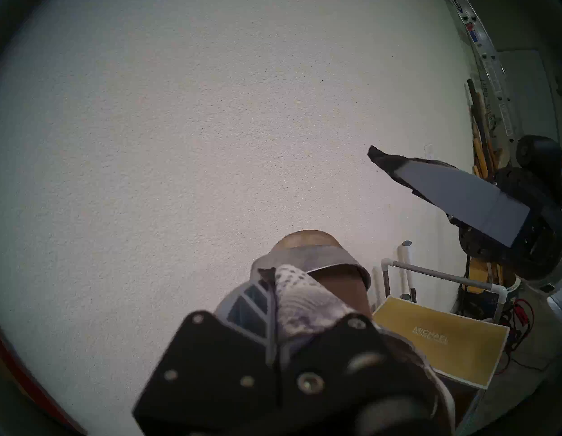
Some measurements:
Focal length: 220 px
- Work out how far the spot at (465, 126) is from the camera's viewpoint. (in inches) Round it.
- about 41in
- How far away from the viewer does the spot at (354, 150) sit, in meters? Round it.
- about 0.49m
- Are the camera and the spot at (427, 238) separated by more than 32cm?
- yes
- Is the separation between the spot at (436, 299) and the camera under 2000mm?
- yes
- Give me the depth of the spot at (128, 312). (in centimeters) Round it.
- about 26cm
